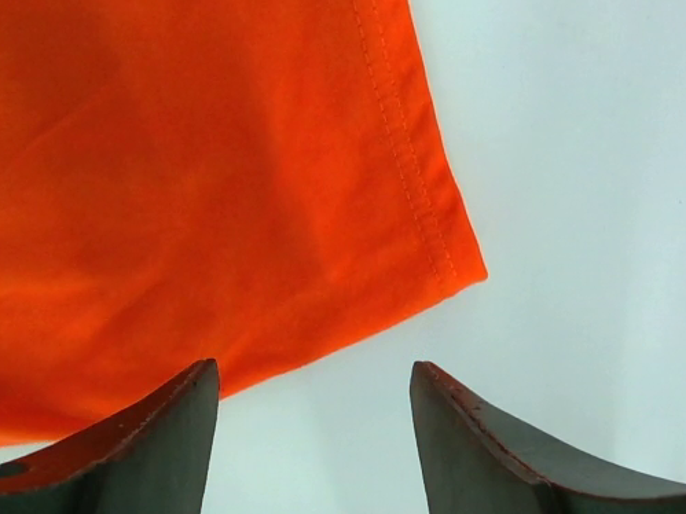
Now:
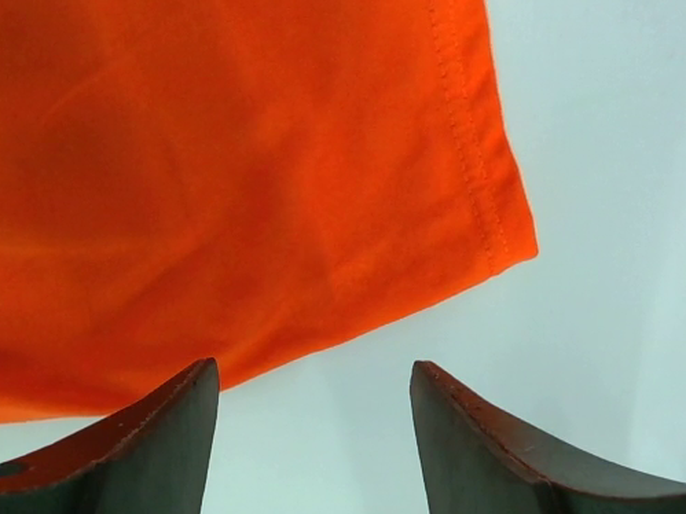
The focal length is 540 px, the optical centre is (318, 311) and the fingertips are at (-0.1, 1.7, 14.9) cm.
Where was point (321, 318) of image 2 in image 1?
[280, 344]
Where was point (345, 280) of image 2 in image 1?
[302, 307]
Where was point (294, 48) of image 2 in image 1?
[240, 92]
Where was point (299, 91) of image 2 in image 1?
[246, 131]
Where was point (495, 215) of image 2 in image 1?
[441, 241]
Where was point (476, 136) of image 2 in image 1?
[418, 166]
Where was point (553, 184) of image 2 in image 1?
[501, 208]
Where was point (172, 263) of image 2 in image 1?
[134, 297]
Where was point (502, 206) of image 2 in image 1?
[447, 233]
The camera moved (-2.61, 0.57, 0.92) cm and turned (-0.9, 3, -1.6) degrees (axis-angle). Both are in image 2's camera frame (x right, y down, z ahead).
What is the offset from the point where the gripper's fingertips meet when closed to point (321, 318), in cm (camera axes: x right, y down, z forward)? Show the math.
In image 1: (280, 344)
Lens distortion: small
Without the rotation = (280, 344) rotated by (0.9, -3, 1.6) degrees = (251, 334)
Disparity in x = 251 - 321 = -70 px
Pixels from centre = 251 - 318 = -67 px
Depth = (focal length × move right - pixels from centre × move ahead) / disparity = (540 × (-2.61) - (-67) × 0.92) / (-70) = (-1409.4 - (-61.64)) / (-70) = -1347.76 / (-70) = 19.3 cm
Right of the camera = (x - centre x) × depth / focal length = (321 - 318) × 19.3 / 540 = 0.1 cm
Down from the camera = (y - centre y) × depth / focal length = (318 - 311) × 19.3 / 540 = 0.3 cm
From the fingertips = (right, down, depth) - fingertips = (0.1, 0.3, 19.3) - (-0.1, 1.7, 14.9) = (0.2, -1.4, 4.4) cm
Would closing now pinch that exact spot? no
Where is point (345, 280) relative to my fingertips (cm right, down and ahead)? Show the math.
In image 1: (302, 307)
Lens distortion: small
Without the rotation = (302, 307) rotated by (0.9, -3, 1.6) degrees = (274, 298)
Disparity in x = 274 - 345 = -71 px
Pixels from centre = 274 - 318 = -44 px
Depth = (focal length × move right - pixels from centre × move ahead) / disparity = (540 × (-2.61) - (-44) × 0.92) / (-71) = (-1409.4 - (-40.48)) / (-71) = -1368.92 / (-71) = 19.3 cm
Right of the camera = (x - centre x) × depth / focal length = (345 - 318) × 19.3 / 540 = 1.0 cm
Down from the camera = (y - centre y) × depth / focal length = (280 - 311) × 19.3 / 540 = -1.1 cm
From the fingertips = (right, down, depth) - fingertips = (1.0, -1.1, 19.3) - (-0.1, 1.7, 14.9) = (1.1, -2.8, 4.4) cm
Would closing now pinch that exact spot? no
